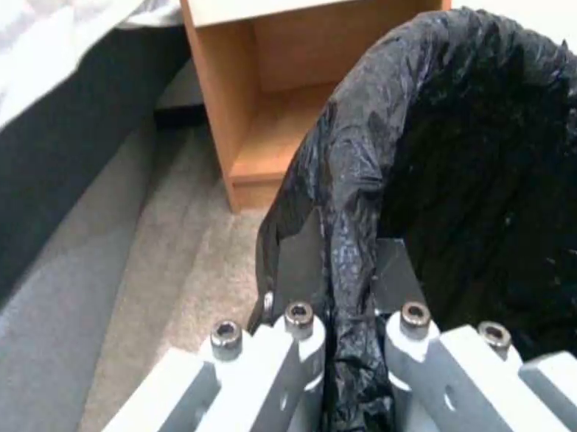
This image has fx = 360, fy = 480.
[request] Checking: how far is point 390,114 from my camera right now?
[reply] That's 12.5 centimeters.
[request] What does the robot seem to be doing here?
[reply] Gripping a lined bin's rim
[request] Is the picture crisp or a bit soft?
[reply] It looks a bit soft and grainy, with fine detail smudged.
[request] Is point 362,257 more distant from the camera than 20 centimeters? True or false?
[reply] false
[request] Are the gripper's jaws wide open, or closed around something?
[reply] Closed around something
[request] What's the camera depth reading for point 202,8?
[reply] Approximately 54.7 centimeters.
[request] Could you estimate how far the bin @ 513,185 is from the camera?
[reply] 19.4 centimeters, roughly.
